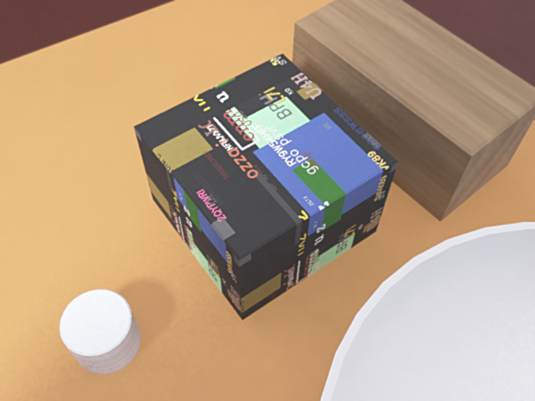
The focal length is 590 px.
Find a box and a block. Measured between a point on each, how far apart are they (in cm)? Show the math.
Box: pixel (265, 180), depth ≈ 22.5 cm
Block: pixel (417, 95), depth ≈ 25.5 cm
Gap in the image plane ≈ 7.6 cm
Depth gap = 25.5 − 22.5 = 3.0 cm
Total distance = √(gap in the image plane² + depth gap²) = √(7.6² + 3.0²) = 8.2 cm
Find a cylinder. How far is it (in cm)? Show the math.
Pixel: (100, 331)
Edges: (79, 296), (122, 367)
Size in pixels = √((122 − 79)² + (367 − 296)²) = 83 px
Actual size ≈ 3.3 cm
Distance = focal length × actual size ÷ size in pixels = 590 × 3.3 ÷ 83 = 23.5 cm
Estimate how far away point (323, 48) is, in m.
0.277
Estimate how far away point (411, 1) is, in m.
1.766
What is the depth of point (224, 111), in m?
0.245
